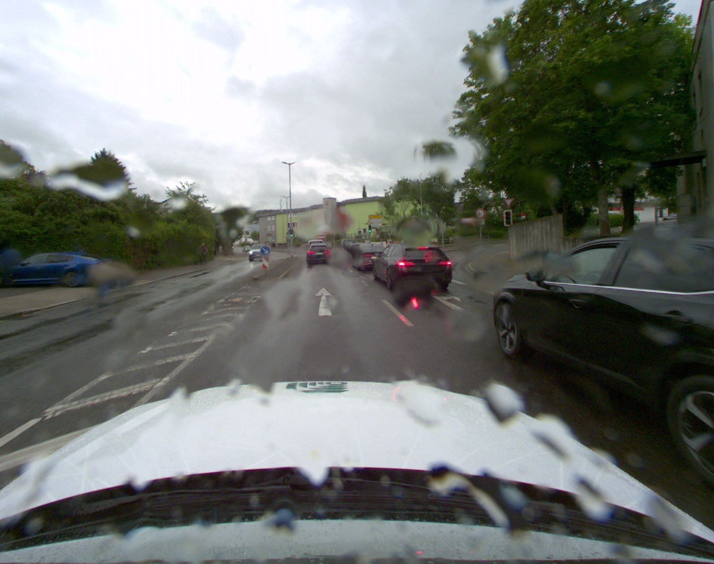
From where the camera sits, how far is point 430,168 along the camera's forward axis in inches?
2676

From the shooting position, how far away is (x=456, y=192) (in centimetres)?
6809

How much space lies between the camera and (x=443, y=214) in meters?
66.8

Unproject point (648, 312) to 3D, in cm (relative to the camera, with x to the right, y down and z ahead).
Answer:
(213, 20, 312)

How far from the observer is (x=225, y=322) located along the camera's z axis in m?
7.00

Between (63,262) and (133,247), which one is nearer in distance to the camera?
(63,262)

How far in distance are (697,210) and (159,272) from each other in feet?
93.4

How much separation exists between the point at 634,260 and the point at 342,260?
27.0 m

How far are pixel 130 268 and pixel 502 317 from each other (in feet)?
66.7

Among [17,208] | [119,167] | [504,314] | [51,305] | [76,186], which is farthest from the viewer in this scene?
[119,167]

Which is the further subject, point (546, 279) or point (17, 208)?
point (17, 208)

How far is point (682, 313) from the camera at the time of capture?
2.83 meters

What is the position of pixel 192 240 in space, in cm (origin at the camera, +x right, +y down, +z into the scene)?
(-1402, -342, 2983)

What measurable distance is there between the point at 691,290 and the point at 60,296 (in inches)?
591

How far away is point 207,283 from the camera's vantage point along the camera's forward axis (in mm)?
14504

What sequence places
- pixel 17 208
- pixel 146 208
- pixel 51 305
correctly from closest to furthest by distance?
1. pixel 51 305
2. pixel 17 208
3. pixel 146 208

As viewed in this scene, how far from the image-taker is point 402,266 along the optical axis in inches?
453

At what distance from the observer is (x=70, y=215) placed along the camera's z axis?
1552cm

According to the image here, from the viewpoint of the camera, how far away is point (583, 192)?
2392cm

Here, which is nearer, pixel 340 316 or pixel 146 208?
pixel 340 316

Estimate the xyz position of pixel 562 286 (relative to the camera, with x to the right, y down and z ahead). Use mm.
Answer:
(2097, 17, 4225)

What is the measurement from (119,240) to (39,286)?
4.32 metres

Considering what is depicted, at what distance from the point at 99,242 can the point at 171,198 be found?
137ft
